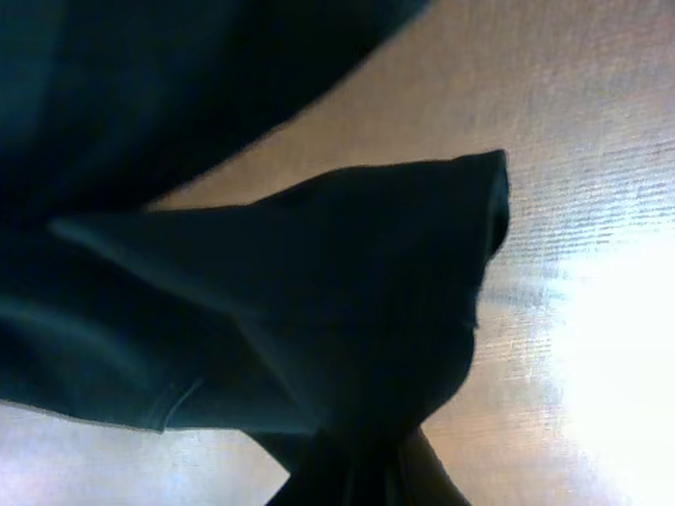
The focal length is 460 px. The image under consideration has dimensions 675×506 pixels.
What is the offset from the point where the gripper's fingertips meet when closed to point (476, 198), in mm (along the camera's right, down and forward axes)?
(52, -57, 93)

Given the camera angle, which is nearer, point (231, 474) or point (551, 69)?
point (551, 69)

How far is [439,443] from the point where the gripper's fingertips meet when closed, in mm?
181

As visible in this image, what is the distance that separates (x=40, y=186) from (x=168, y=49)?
9.4cm

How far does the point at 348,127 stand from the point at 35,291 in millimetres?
170

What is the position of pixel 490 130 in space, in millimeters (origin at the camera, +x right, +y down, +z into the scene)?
(62, -49, 179)

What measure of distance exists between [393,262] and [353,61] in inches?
3.30

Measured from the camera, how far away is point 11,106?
20.6 cm

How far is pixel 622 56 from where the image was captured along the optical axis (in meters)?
0.16

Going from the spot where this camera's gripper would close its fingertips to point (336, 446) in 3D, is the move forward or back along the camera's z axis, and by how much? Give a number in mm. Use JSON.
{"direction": "back", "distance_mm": 26}

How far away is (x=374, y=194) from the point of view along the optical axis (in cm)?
19.6

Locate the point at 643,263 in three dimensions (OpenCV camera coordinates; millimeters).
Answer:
(133, 5, 189)

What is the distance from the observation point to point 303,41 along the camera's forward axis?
17.7 centimetres

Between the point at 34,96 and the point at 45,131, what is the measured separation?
0.01m

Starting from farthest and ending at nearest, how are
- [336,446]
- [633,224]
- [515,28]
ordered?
[633,224] → [515,28] → [336,446]

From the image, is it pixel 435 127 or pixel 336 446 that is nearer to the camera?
pixel 336 446

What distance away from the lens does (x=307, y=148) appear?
0.20 meters

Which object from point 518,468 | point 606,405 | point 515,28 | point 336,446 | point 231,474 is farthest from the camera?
point 231,474

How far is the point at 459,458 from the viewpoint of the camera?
25.4 cm

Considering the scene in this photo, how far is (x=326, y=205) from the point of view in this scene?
0.20m

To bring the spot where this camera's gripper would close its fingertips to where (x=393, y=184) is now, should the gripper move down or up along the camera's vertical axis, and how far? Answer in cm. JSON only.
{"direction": "up", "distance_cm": 6.4}

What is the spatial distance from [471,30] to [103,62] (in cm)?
14.8

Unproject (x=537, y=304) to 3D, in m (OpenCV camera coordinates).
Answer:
(0.094, 0.024, 0.206)

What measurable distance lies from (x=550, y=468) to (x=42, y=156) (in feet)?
0.99

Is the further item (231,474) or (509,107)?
(231,474)

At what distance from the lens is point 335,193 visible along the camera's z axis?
0.652ft

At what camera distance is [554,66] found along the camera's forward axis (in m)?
0.17
